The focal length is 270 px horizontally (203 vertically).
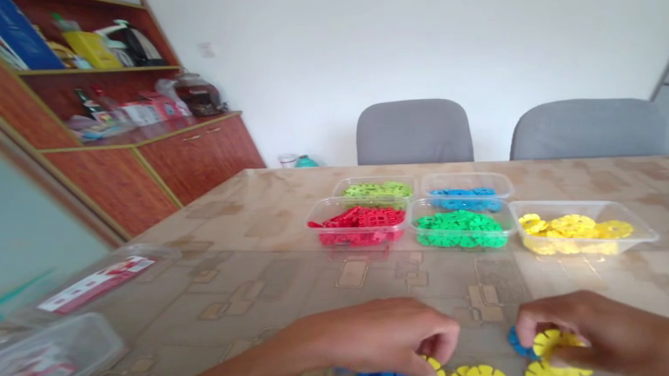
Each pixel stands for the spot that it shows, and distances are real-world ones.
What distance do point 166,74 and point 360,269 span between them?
2042 millimetres

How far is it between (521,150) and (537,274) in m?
0.532

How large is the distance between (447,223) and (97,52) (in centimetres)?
175.2

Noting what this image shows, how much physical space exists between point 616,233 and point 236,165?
1.849m

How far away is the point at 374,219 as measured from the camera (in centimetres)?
41.9

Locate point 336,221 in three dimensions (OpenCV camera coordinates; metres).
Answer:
(0.006, 0.072, 0.460)

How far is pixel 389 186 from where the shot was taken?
53.7 cm

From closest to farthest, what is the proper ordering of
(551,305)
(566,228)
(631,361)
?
(631,361) < (551,305) < (566,228)

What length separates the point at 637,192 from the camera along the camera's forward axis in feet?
1.319

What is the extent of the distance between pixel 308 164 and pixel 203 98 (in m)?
0.731

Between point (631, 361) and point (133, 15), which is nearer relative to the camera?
point (631, 361)

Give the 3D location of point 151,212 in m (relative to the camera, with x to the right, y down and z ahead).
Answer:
(-0.843, 0.157, 1.591)

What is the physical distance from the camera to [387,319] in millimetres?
211

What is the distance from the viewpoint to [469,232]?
1.239 feet

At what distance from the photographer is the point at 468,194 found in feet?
1.586

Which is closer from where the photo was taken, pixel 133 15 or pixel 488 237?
pixel 488 237

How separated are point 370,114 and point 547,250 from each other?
817 millimetres

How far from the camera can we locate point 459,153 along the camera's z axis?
900mm

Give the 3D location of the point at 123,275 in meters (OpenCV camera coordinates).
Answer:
(-0.294, 0.168, 0.490)

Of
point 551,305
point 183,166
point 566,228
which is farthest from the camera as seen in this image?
point 183,166

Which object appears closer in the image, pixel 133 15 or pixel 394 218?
pixel 394 218

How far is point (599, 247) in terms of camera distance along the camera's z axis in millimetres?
286

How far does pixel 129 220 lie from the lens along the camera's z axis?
1.651 meters
